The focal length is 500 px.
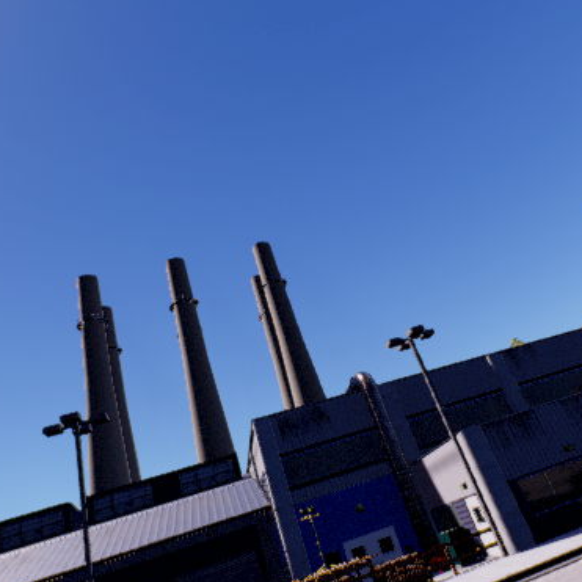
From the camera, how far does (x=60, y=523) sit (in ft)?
118

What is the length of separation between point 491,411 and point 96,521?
91.5ft

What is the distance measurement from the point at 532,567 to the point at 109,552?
2162 cm

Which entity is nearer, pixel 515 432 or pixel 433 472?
pixel 515 432

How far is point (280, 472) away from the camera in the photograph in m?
28.4

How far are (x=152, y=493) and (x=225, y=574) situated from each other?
8068 millimetres

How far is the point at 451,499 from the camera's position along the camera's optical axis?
25270mm

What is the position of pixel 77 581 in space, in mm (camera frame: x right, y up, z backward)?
(-12924, -17696, -31592)

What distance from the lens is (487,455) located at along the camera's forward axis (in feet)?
71.7

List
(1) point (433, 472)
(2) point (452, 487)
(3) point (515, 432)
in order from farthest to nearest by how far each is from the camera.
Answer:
(1) point (433, 472) > (2) point (452, 487) > (3) point (515, 432)

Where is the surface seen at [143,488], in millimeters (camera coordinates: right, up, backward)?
(-10642, -14400, -37340)

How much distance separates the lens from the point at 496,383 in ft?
107

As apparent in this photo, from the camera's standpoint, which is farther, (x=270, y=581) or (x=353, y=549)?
(x=270, y=581)

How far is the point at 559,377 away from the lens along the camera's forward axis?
33.3 m

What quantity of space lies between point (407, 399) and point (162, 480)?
19.1 metres

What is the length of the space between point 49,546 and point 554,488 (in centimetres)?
2864

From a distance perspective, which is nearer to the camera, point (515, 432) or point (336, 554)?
point (515, 432)

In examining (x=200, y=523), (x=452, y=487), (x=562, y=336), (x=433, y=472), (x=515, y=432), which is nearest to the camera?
(x=515, y=432)

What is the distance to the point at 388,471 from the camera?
29200mm

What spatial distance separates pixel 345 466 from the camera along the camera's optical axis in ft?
95.9

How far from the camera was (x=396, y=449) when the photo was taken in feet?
93.9

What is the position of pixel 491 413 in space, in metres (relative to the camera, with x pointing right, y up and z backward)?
(12.73, -7.76, -31.61)

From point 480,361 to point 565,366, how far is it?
5955 mm
